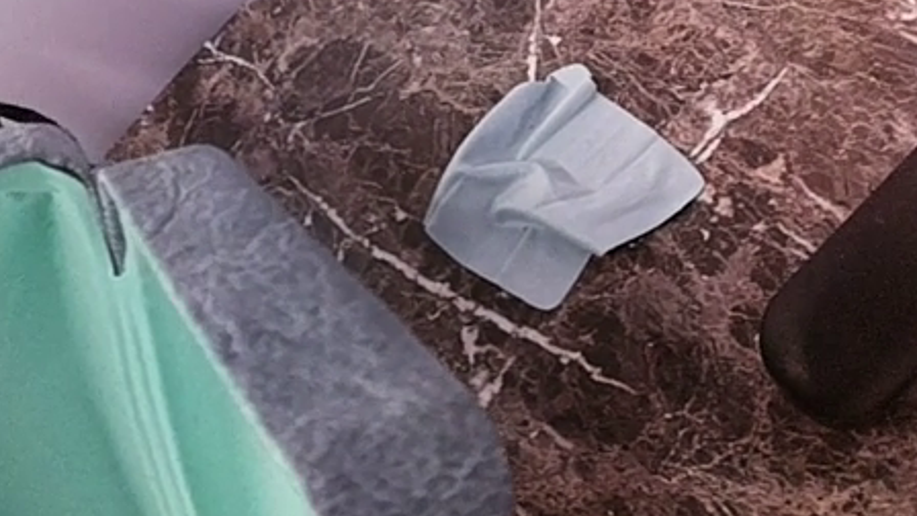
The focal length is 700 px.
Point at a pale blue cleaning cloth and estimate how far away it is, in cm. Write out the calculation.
Position in the image: (559, 177)
Edge pixels: (483, 276), (629, 113)
Size in pixels = √((629 − 483)² + (276 − 113)²) = 219 px
Physical size ≈ 11.4 cm
Distance from the camera = focal length × physical size ÷ size in pixels = 700 × 11.4 ÷ 219 = 36.4 cm
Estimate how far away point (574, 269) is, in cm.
32.4
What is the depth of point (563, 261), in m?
0.329
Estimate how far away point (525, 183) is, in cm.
34.3
